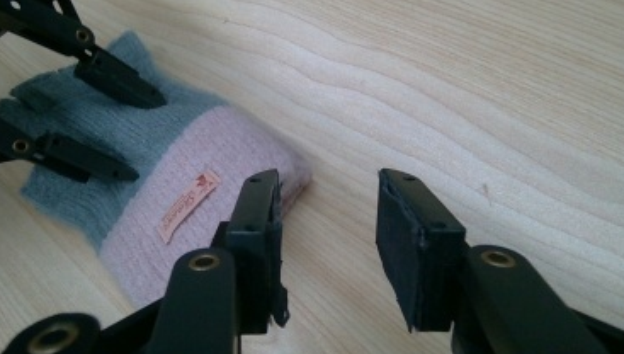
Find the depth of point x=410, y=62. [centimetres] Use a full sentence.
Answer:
Measured from the camera, point x=410, y=62 is 18.6 centimeters away.
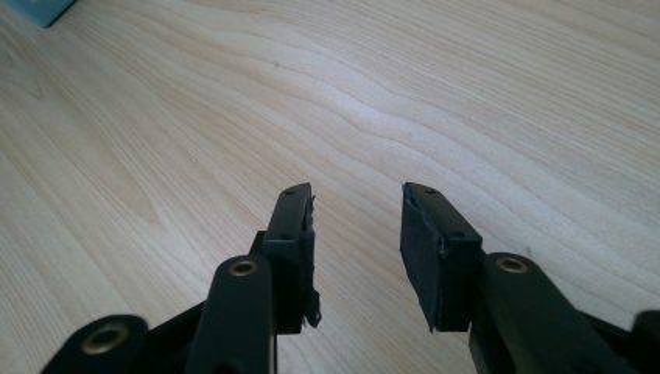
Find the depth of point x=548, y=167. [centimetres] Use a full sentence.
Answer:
Measured from the camera, point x=548, y=167 is 15.5 centimeters away.
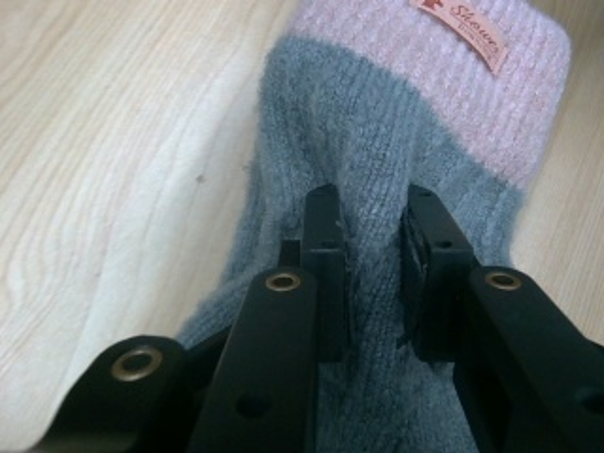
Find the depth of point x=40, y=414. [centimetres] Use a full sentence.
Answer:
Measured from the camera, point x=40, y=414 is 18.1 centimeters away.
